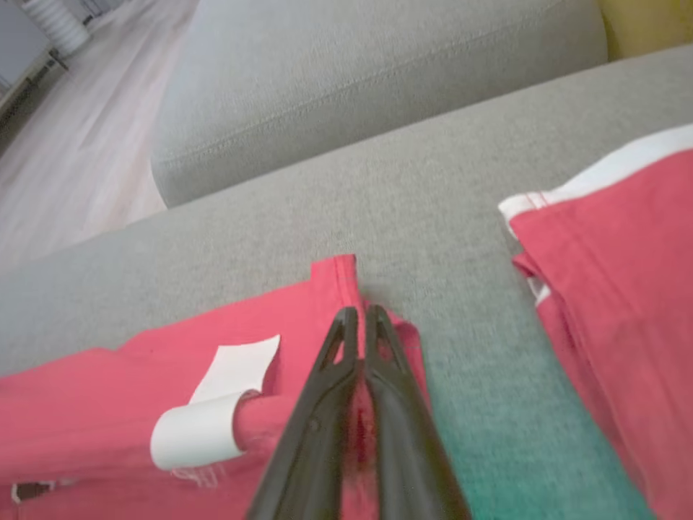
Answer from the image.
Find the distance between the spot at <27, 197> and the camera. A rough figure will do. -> About 145 cm
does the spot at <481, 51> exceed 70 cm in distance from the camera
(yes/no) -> No
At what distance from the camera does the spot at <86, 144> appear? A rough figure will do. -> About 151 cm
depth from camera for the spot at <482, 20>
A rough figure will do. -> About 35 cm
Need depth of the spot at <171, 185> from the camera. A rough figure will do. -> About 45 cm
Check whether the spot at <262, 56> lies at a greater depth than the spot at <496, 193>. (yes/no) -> Yes
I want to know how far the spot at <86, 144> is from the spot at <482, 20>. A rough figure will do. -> About 169 cm
